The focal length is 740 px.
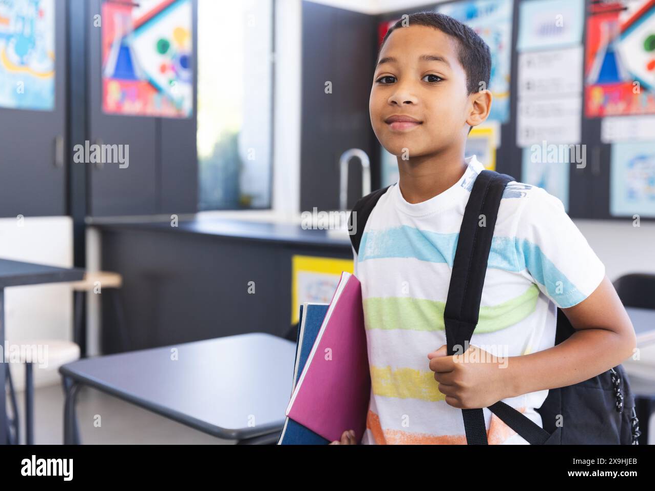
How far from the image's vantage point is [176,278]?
4.07 metres

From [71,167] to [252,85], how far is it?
5.30 ft

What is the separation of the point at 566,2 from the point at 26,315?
3.74 metres

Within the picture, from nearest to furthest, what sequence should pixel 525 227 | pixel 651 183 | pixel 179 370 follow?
pixel 525 227 → pixel 179 370 → pixel 651 183

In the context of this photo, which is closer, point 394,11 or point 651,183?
point 651,183

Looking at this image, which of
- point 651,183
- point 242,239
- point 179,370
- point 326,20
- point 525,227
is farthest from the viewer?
point 326,20

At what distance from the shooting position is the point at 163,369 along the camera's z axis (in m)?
1.50

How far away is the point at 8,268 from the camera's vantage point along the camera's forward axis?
6.21 ft

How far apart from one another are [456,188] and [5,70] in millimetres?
3663

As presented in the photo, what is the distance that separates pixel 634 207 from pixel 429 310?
3.91 m

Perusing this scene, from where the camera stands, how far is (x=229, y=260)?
3.72 meters

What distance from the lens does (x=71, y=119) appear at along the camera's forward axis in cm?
424

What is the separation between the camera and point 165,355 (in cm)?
161

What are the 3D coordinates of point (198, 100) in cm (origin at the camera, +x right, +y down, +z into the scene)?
(-86, -97, 495)

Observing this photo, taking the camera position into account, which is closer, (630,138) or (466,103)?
(466,103)

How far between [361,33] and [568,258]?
5306 mm

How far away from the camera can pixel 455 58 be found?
34.3 inches

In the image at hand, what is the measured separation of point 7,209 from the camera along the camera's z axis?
159 inches

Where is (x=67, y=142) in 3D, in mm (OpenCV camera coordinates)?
(-1493, -592, 4265)

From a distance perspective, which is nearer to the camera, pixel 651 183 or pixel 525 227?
pixel 525 227

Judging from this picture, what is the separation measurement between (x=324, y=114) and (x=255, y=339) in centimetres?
405

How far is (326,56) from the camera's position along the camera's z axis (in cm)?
564

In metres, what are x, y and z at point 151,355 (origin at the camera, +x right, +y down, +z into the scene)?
(-0.39, 0.24, 1.63)
